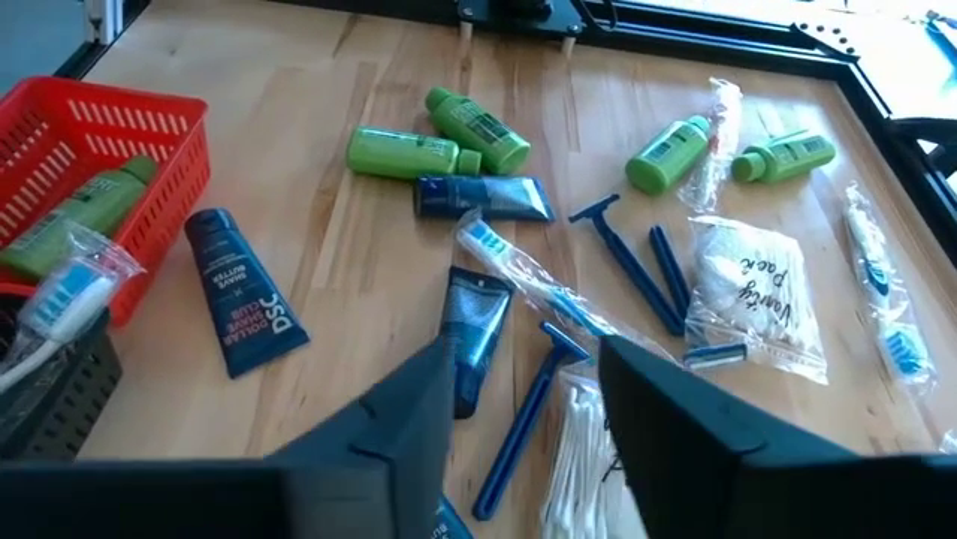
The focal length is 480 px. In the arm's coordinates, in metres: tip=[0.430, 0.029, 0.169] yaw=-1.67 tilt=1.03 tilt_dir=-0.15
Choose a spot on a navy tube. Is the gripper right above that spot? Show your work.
Navy tube: at (477, 337)
Where the gripper would land: (478, 514)
Offset right in the image ~ -0.004 m
Offset up in the image ~ 0.090 m
Image right, in the arm's axes = (cos(yaw), sin(yaw)) = (cos(-1.67), sin(-1.67)) = (-0.099, -0.995)
Image up, in the arm's axes = (-sin(yaw), cos(yaw)) = (0.995, -0.099)
Move = offset right * image right + offset up * image up = -0.004 * (-0.099, -0.995) + 0.090 * (0.995, -0.099) = (0.090, -0.005) m
New position = tip + move = (0.430, 0.029) + (0.090, -0.005) = (0.520, 0.024) m
Distance to move = sqrt(0.090**2 + (-0.005)**2) = 0.090 m
Lined up (within 0.02 m)? 0.090 >= 0.02, so no
